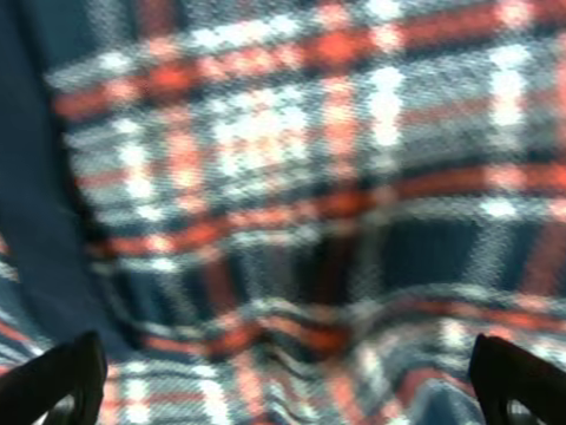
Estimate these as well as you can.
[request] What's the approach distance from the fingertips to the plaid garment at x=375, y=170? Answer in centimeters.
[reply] 2.5 centimeters
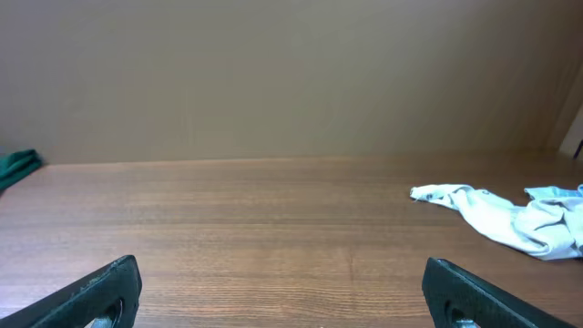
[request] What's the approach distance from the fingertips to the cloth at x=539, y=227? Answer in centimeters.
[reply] 22.4 centimeters
